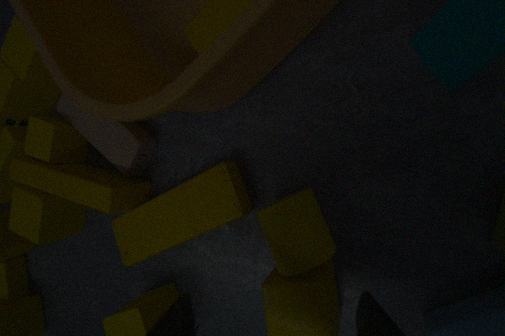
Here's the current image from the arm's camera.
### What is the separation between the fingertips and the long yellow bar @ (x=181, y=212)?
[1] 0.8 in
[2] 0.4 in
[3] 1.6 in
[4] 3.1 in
4

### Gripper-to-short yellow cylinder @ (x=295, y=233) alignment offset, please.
right by 0.4 in; up by 0.3 in

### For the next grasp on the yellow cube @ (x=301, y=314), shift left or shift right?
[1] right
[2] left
1

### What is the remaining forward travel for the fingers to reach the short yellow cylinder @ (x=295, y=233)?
1.1 in

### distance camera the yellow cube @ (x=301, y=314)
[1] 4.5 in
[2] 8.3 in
1

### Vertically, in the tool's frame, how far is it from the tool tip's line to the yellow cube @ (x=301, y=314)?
down by 0.8 in

